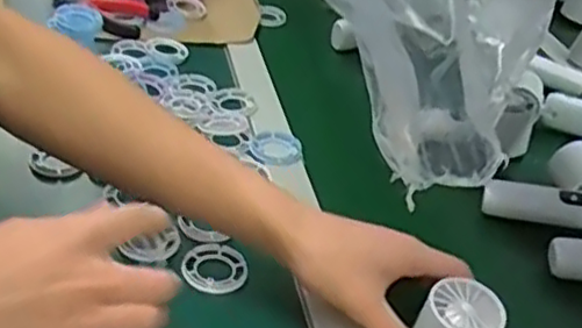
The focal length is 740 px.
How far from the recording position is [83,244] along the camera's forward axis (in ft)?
1.37

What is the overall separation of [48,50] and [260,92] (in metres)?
0.29

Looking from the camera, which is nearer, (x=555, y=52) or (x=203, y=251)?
(x=203, y=251)

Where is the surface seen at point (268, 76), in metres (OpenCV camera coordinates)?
(-0.026, -0.102, 0.874)

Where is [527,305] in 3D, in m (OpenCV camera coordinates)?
(0.226, 0.135, 0.716)

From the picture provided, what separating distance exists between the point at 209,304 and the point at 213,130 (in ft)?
0.84

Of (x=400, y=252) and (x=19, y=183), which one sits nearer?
(x=400, y=252)

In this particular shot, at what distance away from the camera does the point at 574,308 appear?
70.0 cm

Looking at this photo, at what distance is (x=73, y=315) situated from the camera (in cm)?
40.1

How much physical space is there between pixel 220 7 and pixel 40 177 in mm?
450

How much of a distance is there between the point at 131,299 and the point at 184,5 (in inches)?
26.80

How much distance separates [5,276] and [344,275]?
23.3cm

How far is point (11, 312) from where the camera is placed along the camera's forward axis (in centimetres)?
38.3

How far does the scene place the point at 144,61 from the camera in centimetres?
87.8

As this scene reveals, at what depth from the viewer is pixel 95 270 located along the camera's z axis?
0.41 meters

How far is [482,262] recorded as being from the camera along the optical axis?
0.73 meters

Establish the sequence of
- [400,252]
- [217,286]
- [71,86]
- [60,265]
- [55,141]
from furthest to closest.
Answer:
[55,141], [71,86], [217,286], [400,252], [60,265]

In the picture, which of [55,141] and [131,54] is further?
[131,54]

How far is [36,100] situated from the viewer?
64.4 centimetres

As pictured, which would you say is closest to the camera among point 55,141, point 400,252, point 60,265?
point 60,265

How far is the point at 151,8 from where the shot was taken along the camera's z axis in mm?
959

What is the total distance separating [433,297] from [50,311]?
268 mm

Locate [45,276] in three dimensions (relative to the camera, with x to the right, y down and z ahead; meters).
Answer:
(-0.129, 0.059, 0.381)
